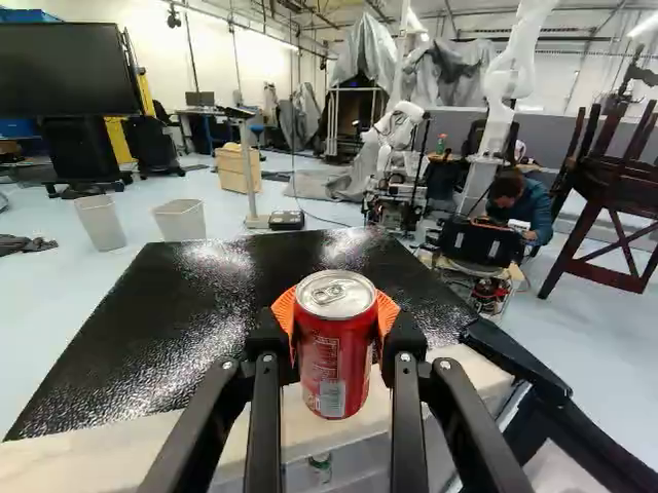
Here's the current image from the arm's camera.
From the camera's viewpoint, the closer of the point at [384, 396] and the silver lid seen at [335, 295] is the silver lid seen at [335, 295].
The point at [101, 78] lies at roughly 247 cm from the camera.
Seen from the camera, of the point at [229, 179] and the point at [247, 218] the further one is the point at [229, 179].
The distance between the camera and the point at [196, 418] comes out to 10 cm.
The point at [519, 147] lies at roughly 250 cm from the camera.
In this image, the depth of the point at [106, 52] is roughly 238 cm.
